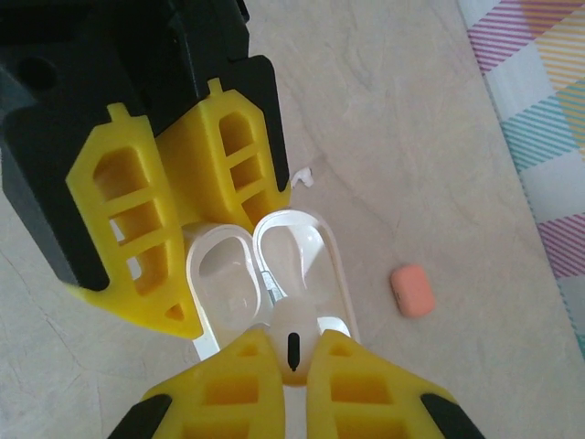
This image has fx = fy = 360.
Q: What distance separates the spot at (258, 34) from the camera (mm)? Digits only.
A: 450
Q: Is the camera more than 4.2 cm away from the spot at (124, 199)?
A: Yes
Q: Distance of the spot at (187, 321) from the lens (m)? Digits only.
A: 0.095
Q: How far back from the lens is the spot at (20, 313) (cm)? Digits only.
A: 29.5
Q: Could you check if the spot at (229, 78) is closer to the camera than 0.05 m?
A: No
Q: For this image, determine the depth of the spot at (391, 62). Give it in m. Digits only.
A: 0.522
